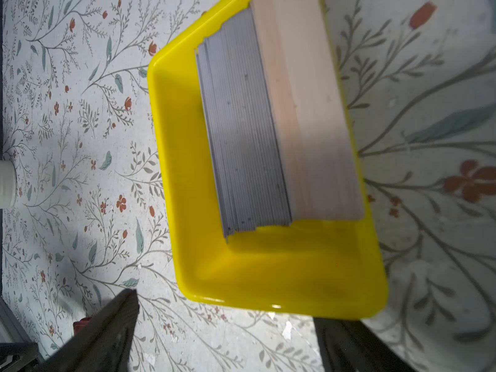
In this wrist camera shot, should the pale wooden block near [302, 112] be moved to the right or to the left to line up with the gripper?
left

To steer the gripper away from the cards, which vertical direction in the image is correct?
down

